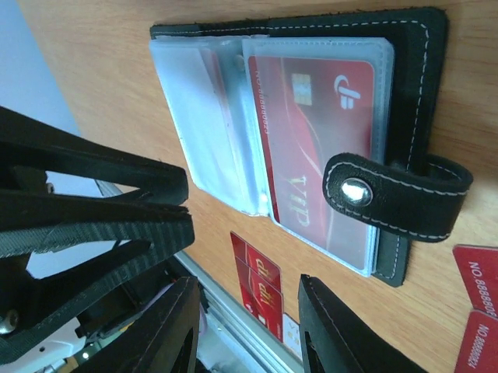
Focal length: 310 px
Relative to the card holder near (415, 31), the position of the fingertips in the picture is lower.
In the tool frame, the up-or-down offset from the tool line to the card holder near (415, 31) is 2.9 in up.
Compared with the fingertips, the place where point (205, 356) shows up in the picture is lower.
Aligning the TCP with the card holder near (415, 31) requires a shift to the right.
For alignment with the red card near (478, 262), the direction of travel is right.
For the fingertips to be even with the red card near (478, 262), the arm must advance 0.3 in.
